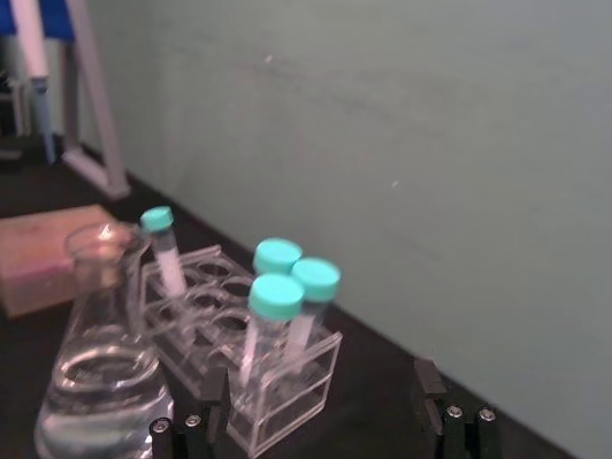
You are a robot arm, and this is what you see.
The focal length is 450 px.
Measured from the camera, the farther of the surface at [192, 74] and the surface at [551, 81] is the surface at [192, 74].
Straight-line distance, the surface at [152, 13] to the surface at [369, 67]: 594 mm.
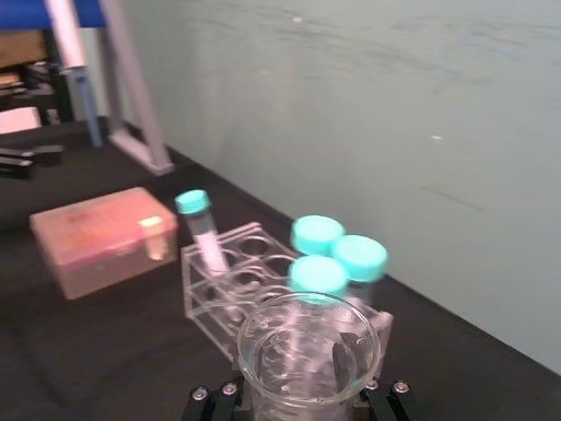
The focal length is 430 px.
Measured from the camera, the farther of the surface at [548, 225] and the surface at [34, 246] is the surface at [548, 225].
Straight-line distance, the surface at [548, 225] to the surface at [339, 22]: 445 mm.
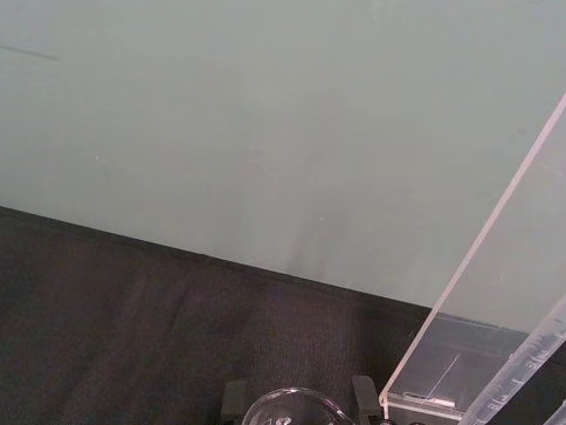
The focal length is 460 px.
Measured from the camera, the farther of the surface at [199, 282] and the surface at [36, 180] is the surface at [36, 180].
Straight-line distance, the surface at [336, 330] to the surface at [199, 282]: 84 mm.
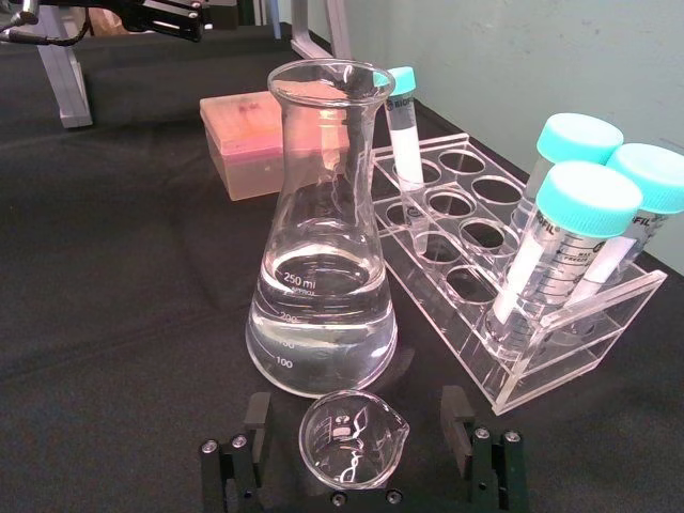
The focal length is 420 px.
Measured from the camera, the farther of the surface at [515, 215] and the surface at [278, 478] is the surface at [515, 215].
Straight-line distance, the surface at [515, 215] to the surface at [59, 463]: 255 mm.
